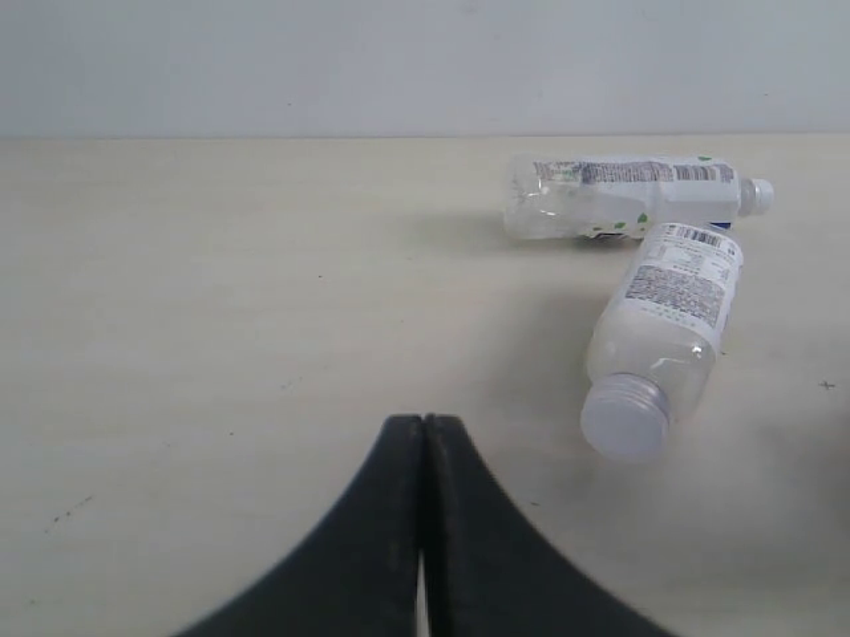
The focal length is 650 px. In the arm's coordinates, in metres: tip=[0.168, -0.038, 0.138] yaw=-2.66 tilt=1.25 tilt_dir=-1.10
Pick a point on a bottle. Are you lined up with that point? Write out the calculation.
Bottle: at (654, 348)
Going straight down, the gripper lands: below the picture
Error right in the picture: about 0.119 m
Error up in the picture: about 0.162 m
Picture right, in the arm's axes = (cos(yaw), sin(yaw)) = (cos(-2.66), sin(-2.66)) = (-0.886, -0.463)
Picture up, in the arm's axes = (-sin(yaw), cos(yaw)) = (0.463, -0.886)
Move = error right * picture right + error up * picture up = 0.119 * (-0.886, -0.463) + 0.162 * (0.463, -0.886) = (-0.030, -0.199) m
New position = tip + move = (0.168, -0.038) + (-0.030, -0.199) = (0.138, -0.237) m
Length of the move = sqrt((-0.030)^2 + (-0.199)^2) = 0.201 m
Lined up (within 0.02 m)? 0.201 >= 0.02, so no
